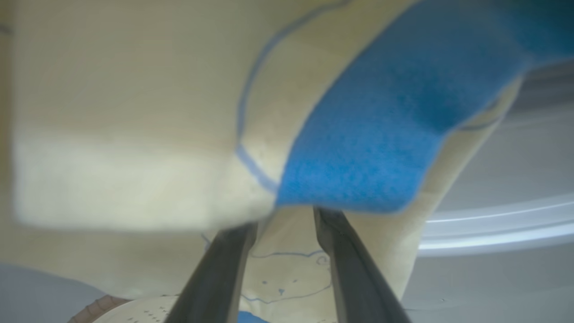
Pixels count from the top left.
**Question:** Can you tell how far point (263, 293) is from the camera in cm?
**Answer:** 14.5

